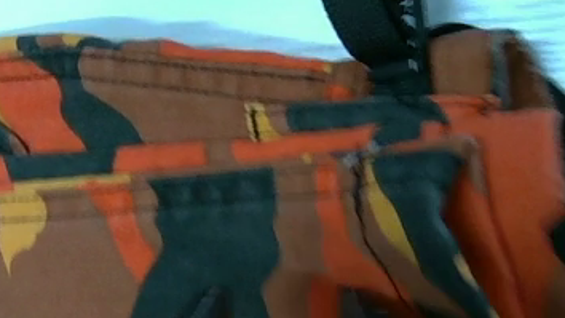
1. If I push the orange cloth at pixel 94,200 from its left side, will it move away from the centre or toward the centre of the photo?
toward the centre
2. If the robot kept only the left half of the image, would the black strap at pixel 379,8 still be visible?
no
3. If only the left half of the picture were blacked out, would the black strap at pixel 379,8 be mostly blacked out too?
no
